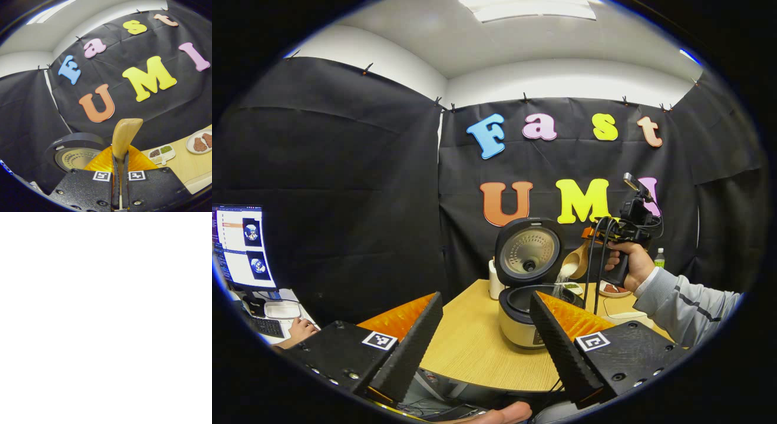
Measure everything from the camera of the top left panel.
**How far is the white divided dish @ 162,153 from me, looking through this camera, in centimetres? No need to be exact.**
42

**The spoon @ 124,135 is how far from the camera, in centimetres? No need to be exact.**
10

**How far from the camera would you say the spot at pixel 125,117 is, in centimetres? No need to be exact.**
71

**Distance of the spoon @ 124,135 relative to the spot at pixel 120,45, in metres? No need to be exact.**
0.83

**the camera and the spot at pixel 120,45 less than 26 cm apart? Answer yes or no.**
no

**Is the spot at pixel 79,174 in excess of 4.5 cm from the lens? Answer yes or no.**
yes

